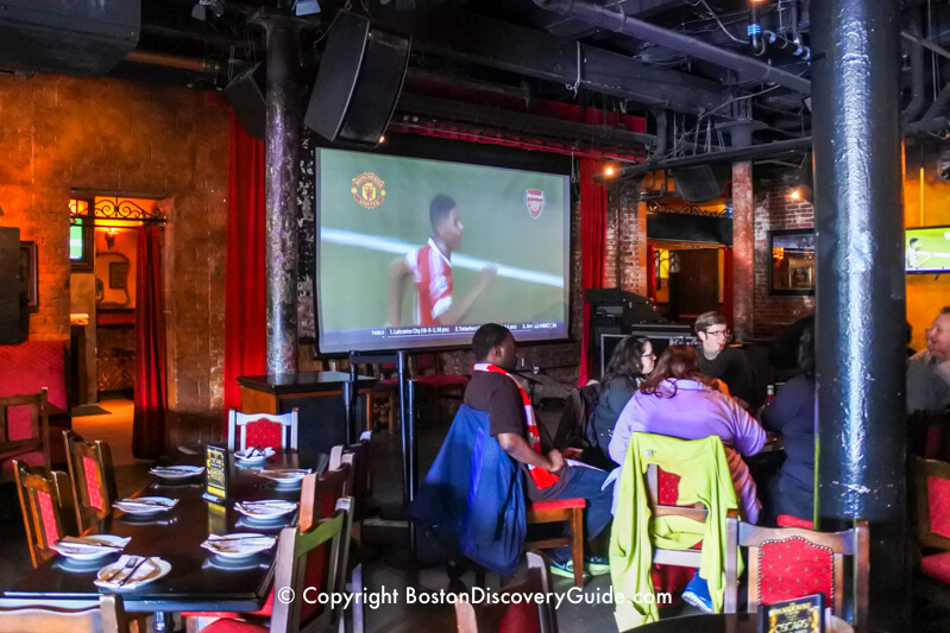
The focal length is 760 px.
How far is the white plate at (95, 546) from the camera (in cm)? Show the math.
Opposite edges: (50, 547), (129, 542)
True span ≈ 21.9 cm
Span in pixels = √((129 − 50)² + (547 − 542)²) = 79 px
Distance = focal length × true span ÷ span in pixels = 760 × 21.9 ÷ 79 = 210.7 cm
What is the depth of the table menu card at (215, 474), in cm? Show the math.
Opposite edges: (218, 446), (215, 502)
True span ≈ 19.9 cm
Span in pixels = √((218 − 215)² + (502 − 446)²) = 56 px
Distance = focal length × true span ÷ span in pixels = 760 × 19.9 ÷ 56 = 270.1 cm
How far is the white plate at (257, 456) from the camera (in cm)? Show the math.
Opposite edges: (233, 455), (275, 453)
True span ≈ 18.7 cm
Span in pixels = √((275 − 233)² + (455 − 453)²) = 42 px
Distance = focal length × true span ÷ span in pixels = 760 × 18.7 ÷ 42 = 338.4 cm
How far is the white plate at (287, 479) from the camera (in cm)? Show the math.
Opposite edges: (258, 473), (309, 473)
True span ≈ 19.7 cm
Span in pixels = 309 − 258 = 51 px
Distance = focal length × true span ÷ span in pixels = 760 × 19.7 ÷ 51 = 293.6 cm
